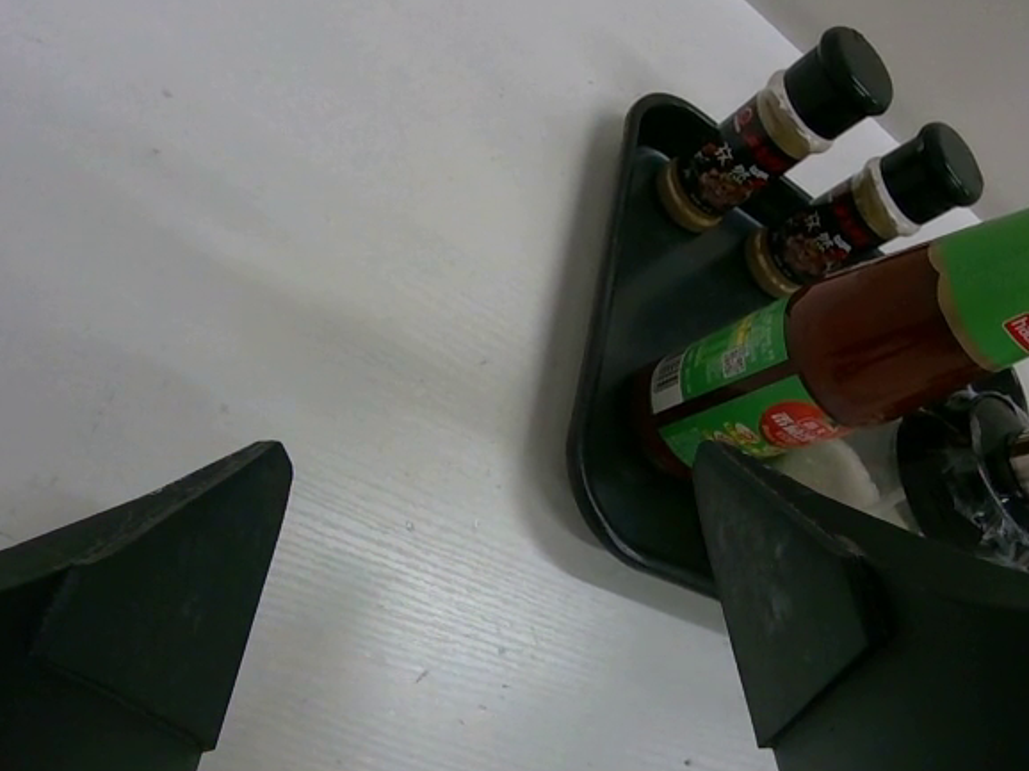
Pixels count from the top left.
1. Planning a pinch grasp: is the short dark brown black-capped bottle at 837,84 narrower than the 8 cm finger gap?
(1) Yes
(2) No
(1) Yes
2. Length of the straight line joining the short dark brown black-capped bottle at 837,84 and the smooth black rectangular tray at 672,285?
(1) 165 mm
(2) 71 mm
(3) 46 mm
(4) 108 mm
(4) 108 mm
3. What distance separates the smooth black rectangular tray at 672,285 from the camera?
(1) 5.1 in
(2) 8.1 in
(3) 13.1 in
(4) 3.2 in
(3) 13.1 in
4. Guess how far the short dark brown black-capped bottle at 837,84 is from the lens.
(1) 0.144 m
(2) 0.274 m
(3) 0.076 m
(2) 0.274 m
